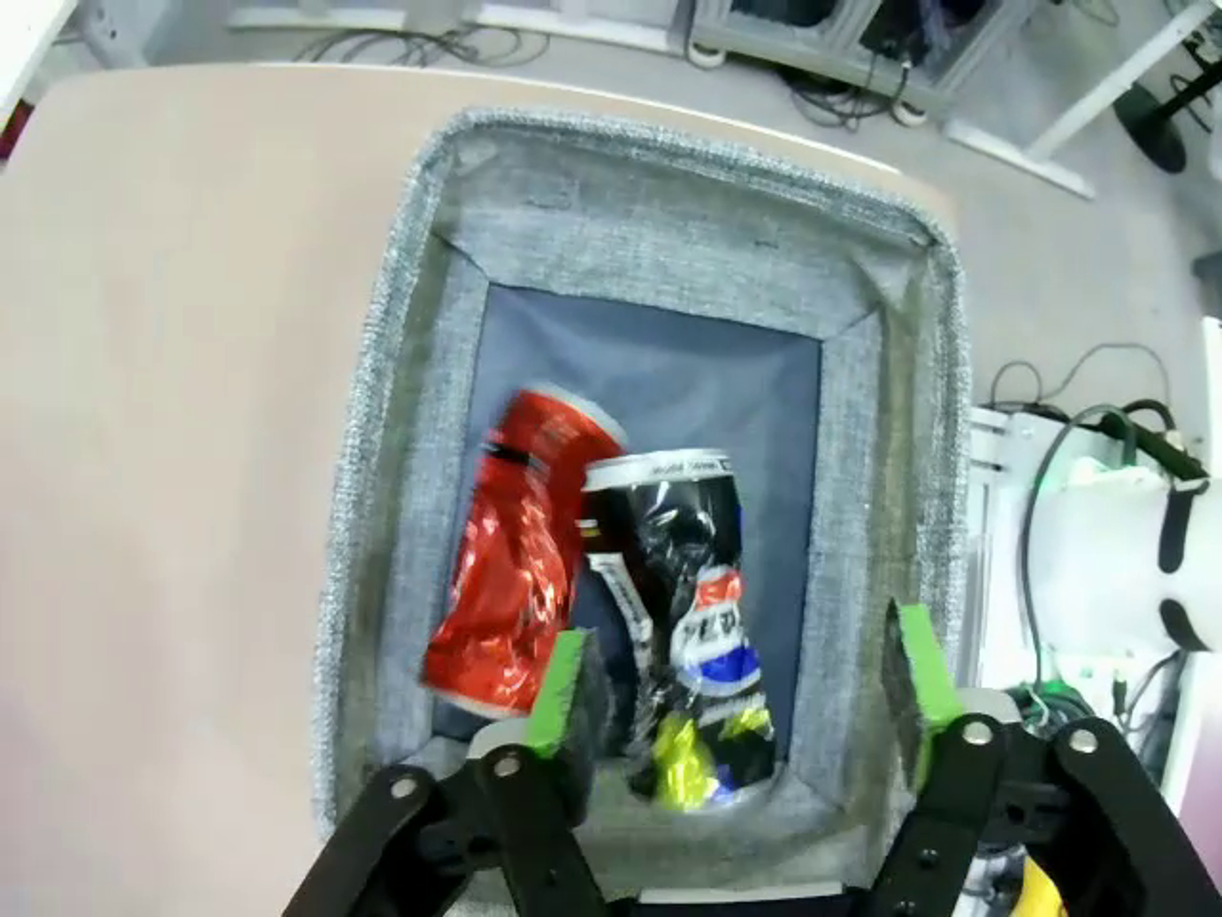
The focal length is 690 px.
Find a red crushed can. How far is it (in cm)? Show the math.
Pixel: (512, 574)
Edge pixels: (468, 710), (571, 396)
Size in pixels = sqrt((571 - 468)^2 + (710 - 396)^2) = 330 px
Real size ≈ 12.3 cm
Depth = focal length * real size / size in pixels = 690 * 12.3 / 330 = 25.7 cm
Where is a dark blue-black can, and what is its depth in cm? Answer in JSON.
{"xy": [678, 621], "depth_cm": 22.9}
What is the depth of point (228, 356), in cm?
29.7
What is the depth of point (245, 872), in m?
0.262
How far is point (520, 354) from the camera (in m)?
0.307
